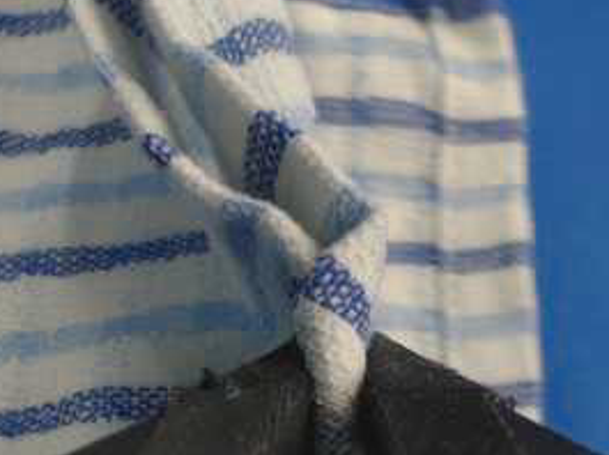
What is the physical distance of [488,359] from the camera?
0.24 metres

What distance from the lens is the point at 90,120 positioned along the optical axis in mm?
241

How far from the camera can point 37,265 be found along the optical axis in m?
0.23

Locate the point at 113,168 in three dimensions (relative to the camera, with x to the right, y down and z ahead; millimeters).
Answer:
(-30, -9, 235)

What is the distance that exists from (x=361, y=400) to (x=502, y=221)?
12.7 cm

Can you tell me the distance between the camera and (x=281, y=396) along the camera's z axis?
0.13 m

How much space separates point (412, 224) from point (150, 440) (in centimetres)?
13.9

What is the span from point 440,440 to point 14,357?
12.7 cm

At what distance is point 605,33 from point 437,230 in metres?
0.07

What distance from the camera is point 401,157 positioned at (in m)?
0.26

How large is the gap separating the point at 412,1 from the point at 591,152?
0.145ft

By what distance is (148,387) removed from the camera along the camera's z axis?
0.22m

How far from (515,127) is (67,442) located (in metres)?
0.10

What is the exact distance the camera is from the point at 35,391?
221 millimetres

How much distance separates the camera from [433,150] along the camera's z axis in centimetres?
25.8

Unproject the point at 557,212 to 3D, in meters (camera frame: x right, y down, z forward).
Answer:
(0.046, -0.003, 0.269)

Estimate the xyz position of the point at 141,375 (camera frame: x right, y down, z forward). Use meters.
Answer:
(-0.025, 0.022, 0.220)

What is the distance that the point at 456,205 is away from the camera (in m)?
0.25
